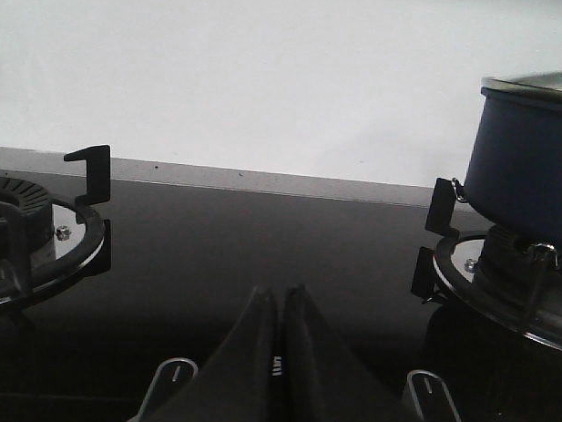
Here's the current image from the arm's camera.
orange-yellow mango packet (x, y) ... Not visible
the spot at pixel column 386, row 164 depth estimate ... 58.6 centimetres
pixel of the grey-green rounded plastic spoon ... Not in the image
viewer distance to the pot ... 27.7 centimetres
